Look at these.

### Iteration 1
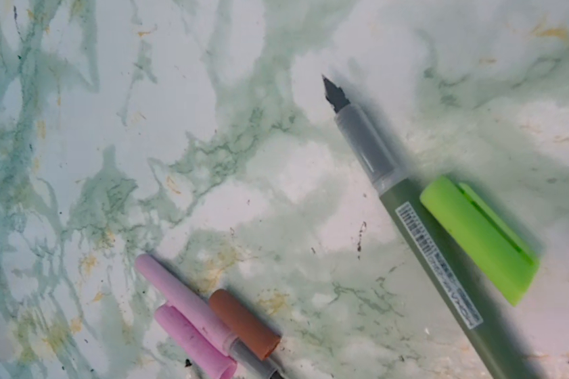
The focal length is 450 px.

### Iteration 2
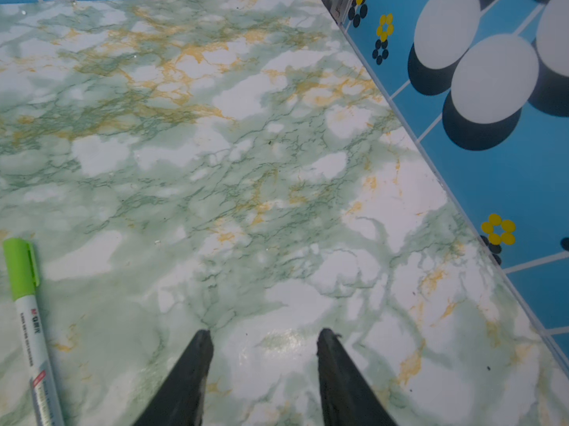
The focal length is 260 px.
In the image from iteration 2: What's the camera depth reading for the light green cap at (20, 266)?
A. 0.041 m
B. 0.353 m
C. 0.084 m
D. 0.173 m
D
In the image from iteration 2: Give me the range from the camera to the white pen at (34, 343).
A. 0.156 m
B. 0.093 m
A
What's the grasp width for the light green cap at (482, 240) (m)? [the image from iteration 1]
0.014 m
